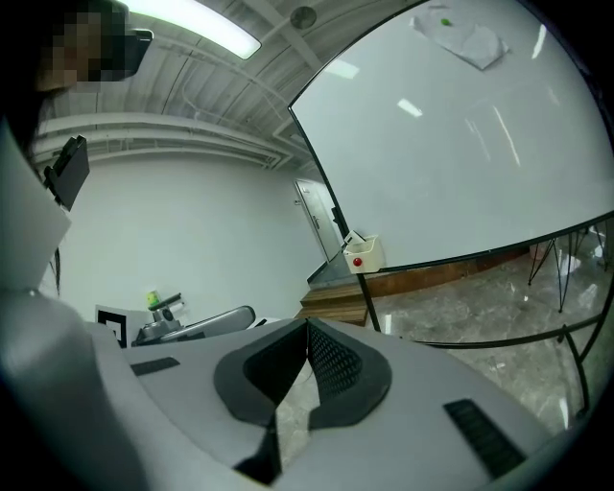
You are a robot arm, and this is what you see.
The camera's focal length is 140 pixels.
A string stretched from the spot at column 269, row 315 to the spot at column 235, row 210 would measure 1.38 metres.
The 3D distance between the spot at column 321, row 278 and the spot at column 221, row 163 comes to 2.39 metres.
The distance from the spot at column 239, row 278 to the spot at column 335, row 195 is 1.38 metres.
